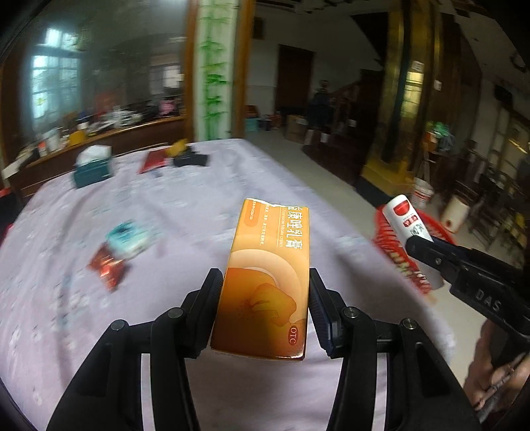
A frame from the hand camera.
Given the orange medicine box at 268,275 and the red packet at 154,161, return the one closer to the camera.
The orange medicine box.

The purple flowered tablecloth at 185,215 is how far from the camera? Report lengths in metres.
Approximately 0.348 metres.

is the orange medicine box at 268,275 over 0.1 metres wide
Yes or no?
No.

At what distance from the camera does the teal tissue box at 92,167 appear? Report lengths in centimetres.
Approximately 42.0 centimetres.

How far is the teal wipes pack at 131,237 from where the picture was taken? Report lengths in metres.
Approximately 0.263 metres.

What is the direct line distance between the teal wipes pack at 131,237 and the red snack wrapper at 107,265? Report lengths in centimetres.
Approximately 6.5 centimetres.

